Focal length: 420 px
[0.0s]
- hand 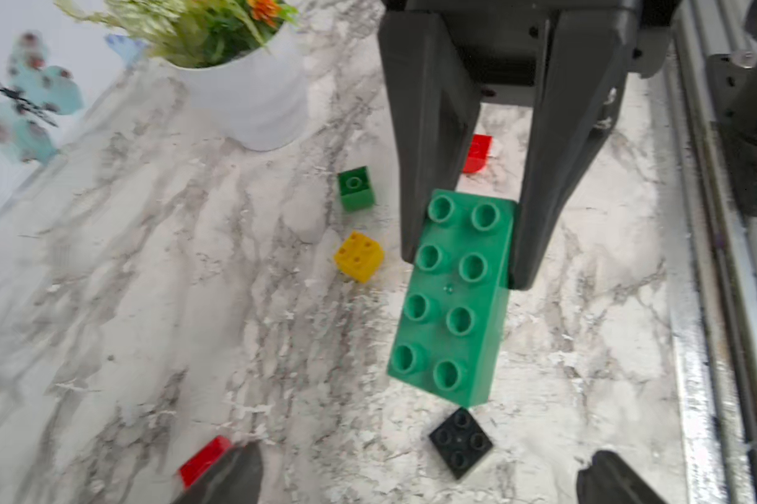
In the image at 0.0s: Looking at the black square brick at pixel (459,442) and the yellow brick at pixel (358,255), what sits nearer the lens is the black square brick.
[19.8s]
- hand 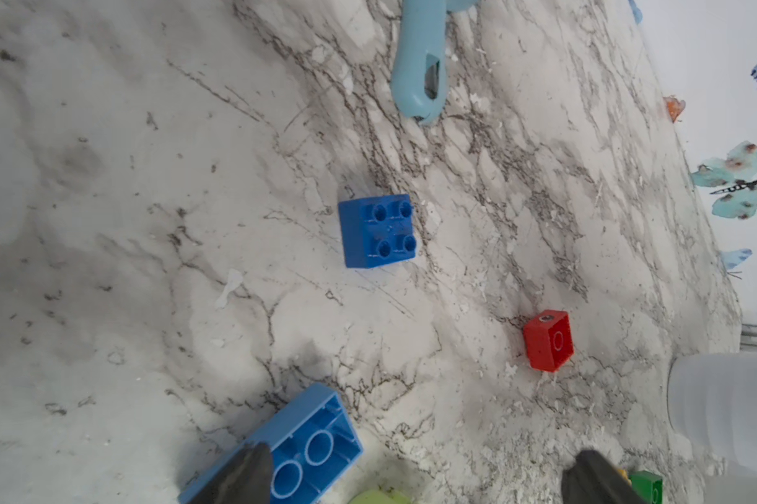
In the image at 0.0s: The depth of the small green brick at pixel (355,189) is 396 millimetres.
